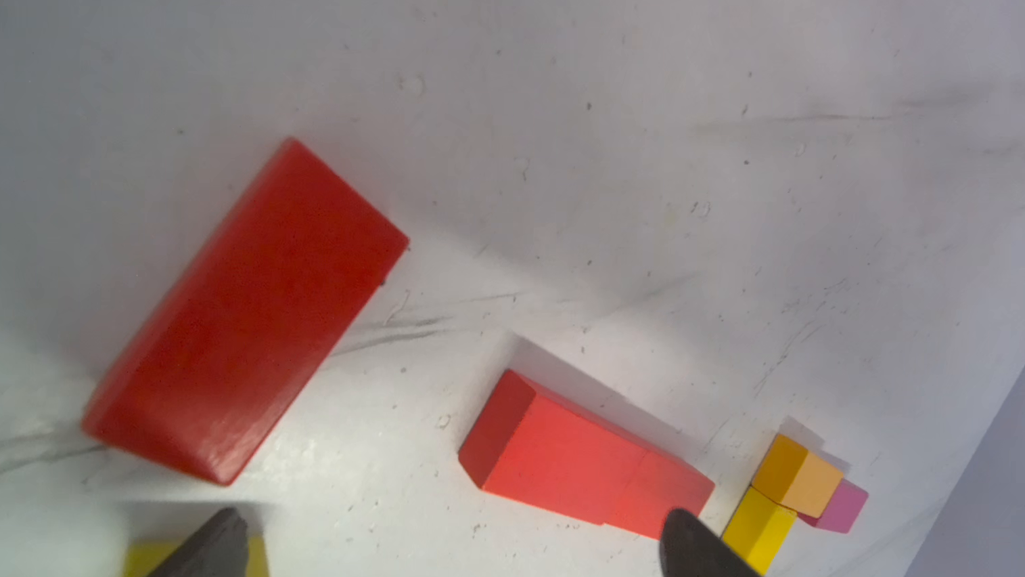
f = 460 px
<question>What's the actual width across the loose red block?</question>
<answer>3.0 centimeters.</answer>
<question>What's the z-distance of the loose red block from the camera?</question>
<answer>8.5 centimeters.</answer>
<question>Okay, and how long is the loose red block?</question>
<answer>6.0 centimeters.</answer>
